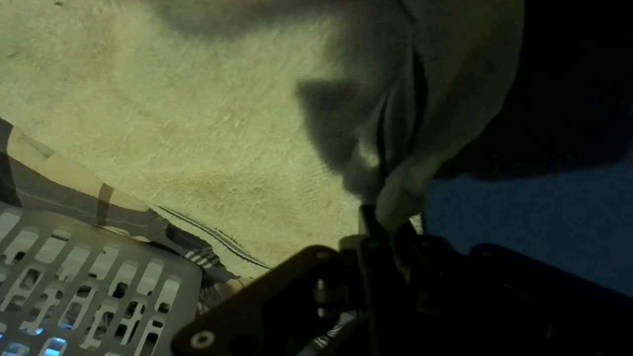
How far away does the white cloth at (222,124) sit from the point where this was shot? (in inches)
6.7 inches
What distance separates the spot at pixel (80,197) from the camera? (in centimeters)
34.4 centimeters
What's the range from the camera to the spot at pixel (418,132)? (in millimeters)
138 millimeters
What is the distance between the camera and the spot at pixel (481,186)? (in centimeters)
16.7 centimeters
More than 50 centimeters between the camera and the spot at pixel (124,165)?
No
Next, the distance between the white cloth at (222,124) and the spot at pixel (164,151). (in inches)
1.9 inches
